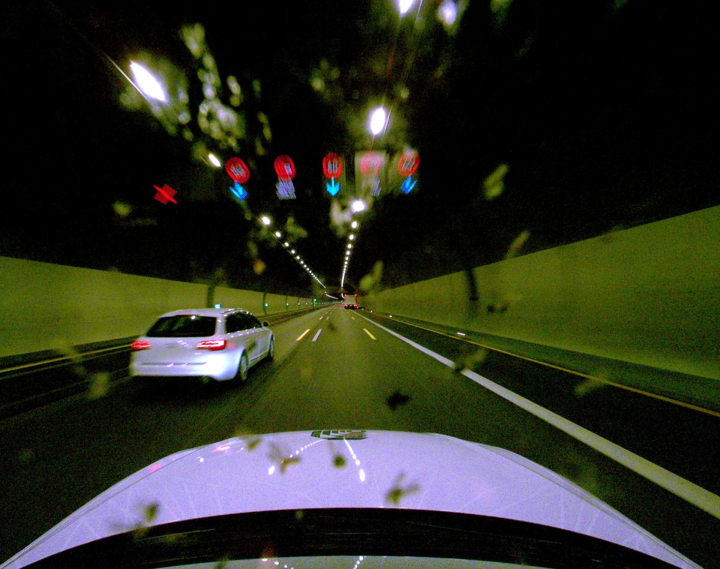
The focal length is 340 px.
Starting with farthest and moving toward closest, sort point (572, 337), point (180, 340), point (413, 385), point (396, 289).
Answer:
point (396, 289)
point (572, 337)
point (413, 385)
point (180, 340)

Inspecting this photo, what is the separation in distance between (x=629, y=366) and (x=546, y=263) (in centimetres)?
449

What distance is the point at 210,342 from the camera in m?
4.97

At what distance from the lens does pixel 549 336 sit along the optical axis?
11.0 metres

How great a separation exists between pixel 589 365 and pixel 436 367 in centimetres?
324

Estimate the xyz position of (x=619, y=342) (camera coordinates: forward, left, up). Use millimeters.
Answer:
(8365, -5984, -1356)

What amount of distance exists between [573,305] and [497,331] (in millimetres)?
4262

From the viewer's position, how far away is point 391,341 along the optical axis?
13.5 m

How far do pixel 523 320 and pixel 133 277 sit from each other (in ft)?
56.4

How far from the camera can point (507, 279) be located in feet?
45.7

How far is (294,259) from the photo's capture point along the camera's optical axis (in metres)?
44.2

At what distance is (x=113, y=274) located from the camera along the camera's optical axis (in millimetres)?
14274

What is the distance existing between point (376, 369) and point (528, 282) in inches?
297

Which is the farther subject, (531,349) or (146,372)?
(531,349)

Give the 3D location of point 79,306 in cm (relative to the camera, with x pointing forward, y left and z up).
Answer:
(1246, 1098, -86)

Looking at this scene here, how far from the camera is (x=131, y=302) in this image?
15.8 metres

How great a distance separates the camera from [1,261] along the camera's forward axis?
9.29 m

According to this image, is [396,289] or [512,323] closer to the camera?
[512,323]

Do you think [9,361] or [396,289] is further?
[396,289]

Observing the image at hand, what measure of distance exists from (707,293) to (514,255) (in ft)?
21.1

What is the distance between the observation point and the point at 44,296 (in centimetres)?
1091

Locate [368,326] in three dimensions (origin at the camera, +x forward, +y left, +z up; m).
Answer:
(22.02, -0.49, -2.71)

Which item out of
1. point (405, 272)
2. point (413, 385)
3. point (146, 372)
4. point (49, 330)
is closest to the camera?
point (146, 372)
